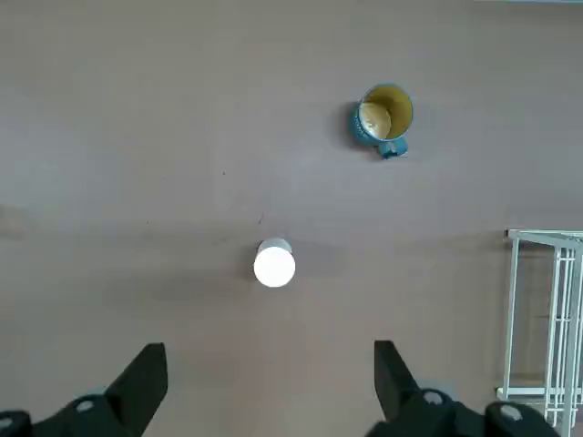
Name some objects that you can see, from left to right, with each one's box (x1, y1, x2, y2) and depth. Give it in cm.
white cylindrical bottle: [254, 238, 295, 288], 48.8 cm
blue mug: [350, 84, 413, 159], 54.8 cm
white wire rack: [496, 229, 583, 437], 63.8 cm

